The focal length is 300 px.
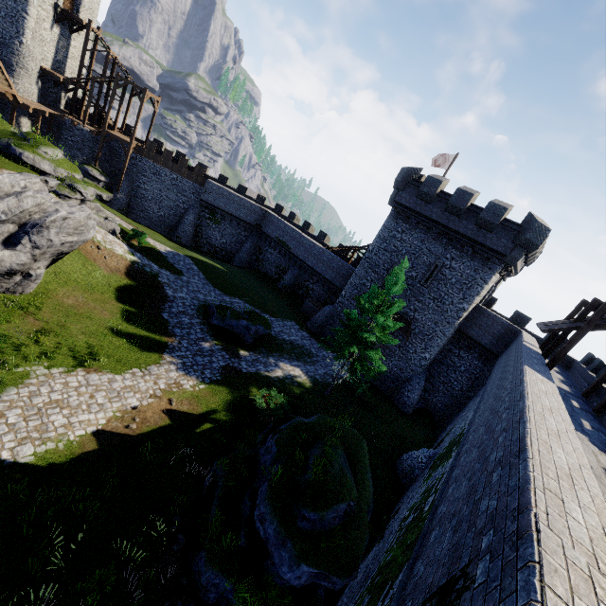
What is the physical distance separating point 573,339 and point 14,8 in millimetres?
49701

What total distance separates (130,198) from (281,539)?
4139 centimetres

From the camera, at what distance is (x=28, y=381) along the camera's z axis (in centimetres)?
1216

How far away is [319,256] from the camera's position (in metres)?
34.6

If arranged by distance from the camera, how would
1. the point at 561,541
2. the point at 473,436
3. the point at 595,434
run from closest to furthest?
the point at 561,541, the point at 473,436, the point at 595,434

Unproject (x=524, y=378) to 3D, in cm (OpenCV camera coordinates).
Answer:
(589, 201, 808)

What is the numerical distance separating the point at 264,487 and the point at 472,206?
2291cm

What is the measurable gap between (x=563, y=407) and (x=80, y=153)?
4663cm

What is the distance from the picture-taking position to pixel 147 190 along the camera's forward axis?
38.2 metres

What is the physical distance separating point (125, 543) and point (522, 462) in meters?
10.9

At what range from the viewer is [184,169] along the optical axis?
3741 cm

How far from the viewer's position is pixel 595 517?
3.29 metres

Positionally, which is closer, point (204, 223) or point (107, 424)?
point (107, 424)

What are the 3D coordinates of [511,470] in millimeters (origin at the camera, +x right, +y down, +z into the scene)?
(2756, 2206, 4000)

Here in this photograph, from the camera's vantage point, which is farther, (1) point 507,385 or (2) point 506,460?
(1) point 507,385

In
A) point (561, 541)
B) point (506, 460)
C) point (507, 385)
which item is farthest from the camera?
point (507, 385)

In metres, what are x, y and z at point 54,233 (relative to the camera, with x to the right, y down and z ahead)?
(-10.88, -3.05, 13.26)

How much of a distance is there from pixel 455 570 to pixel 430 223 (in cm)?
2457

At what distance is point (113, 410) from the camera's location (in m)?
13.0

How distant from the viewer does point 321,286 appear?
114ft

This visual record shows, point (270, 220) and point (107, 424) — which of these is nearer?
point (107, 424)

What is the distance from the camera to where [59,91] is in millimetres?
35031

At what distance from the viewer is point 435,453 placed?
59.0 ft
